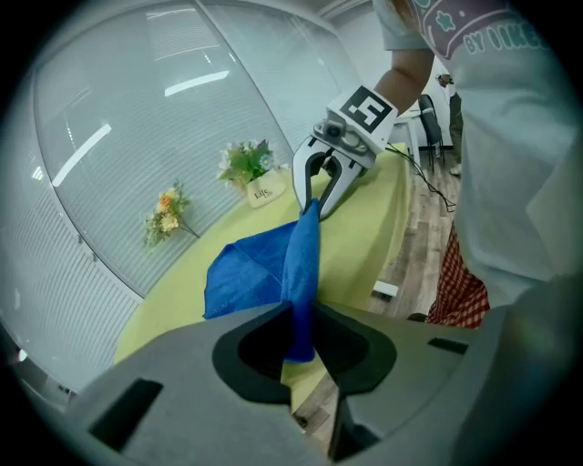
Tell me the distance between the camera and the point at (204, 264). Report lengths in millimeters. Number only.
288
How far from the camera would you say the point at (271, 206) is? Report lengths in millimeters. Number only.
361
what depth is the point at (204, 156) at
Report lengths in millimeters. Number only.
485
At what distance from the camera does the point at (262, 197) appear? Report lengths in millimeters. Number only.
382
